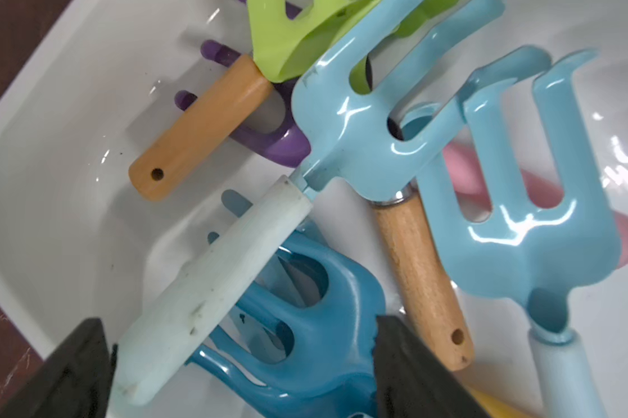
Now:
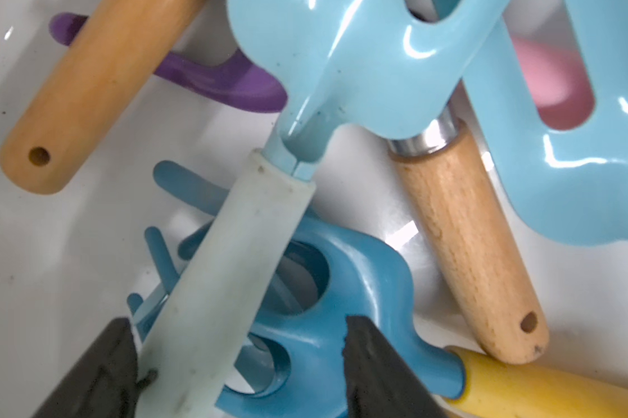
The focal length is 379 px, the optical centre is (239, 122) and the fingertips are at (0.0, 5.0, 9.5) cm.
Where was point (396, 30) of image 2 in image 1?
[380, 138]
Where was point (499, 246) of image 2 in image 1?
[435, 274]
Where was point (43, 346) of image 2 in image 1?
[123, 309]
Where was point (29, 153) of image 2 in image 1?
[151, 171]
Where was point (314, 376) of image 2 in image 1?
[310, 354]
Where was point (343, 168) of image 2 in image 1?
[339, 215]
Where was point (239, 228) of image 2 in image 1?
[265, 211]
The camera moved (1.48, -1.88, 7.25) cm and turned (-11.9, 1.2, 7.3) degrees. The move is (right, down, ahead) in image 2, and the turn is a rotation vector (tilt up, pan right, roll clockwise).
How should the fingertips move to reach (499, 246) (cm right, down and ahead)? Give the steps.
Match in image 1: (435, 274)
Lens distortion: small, but non-square pixels can throw off triangulation
Depth by eye ≈ 11.4 cm
Right of the camera ≈ 7.8 cm
Down from the camera ≈ 3.5 cm
From the fingertips = (right, down, depth) - fingertips = (7.8, 3.5, 11.4) - (0.0, 5.0, 9.5) = (7.8, -1.5, 1.9) cm
Is that point where the fingertips would close? no
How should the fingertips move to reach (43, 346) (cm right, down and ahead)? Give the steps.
Match in image 1: (123, 309)
Lens distortion: small
With the camera's turn undone = (123, 309) rotated by (11.9, -1.2, -7.3) degrees = (142, 232)
Disparity in y = 232 - 346 = -114 px
Pixels from centre = 232 - 122 = 110 px
Depth = (focal length * move down - pixels from centre * move ahead) / disparity = (379 * (-1.88) - 110 * 7.25) / (-114) = (-712.52 - 797.5) / (-114) = -1510.02 / (-114) = 13.2 cm
Right of the camera ≈ -6.9 cm
Down from the camera ≈ 7.3 cm
From the fingertips = (right, down, depth) - fingertips = (-6.9, 7.3, 13.2) - (0.0, 5.0, 9.5) = (-6.9, 2.3, 3.7) cm
Is that point where the fingertips would close? no
